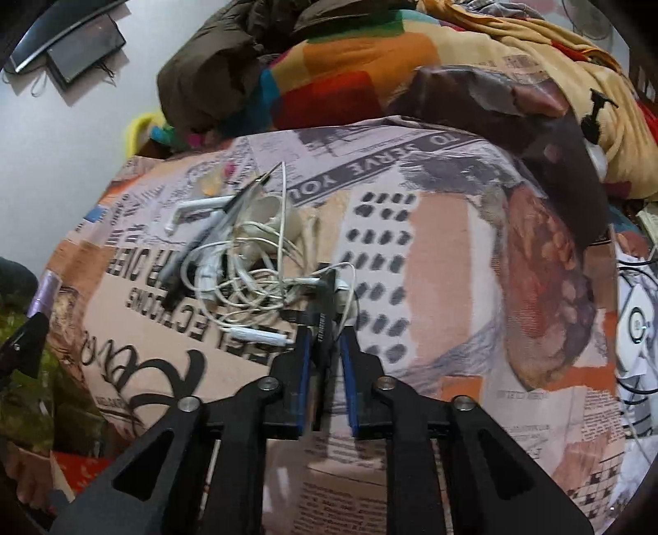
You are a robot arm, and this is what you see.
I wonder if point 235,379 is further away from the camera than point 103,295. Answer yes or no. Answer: No
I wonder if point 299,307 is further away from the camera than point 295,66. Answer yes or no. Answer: No
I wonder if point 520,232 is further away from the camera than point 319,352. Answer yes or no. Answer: Yes
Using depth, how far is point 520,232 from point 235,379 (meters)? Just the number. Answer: 0.24
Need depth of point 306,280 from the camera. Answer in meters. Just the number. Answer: 0.15
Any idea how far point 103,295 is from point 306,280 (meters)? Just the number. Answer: 0.29
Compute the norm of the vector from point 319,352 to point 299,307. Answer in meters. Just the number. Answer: 0.04
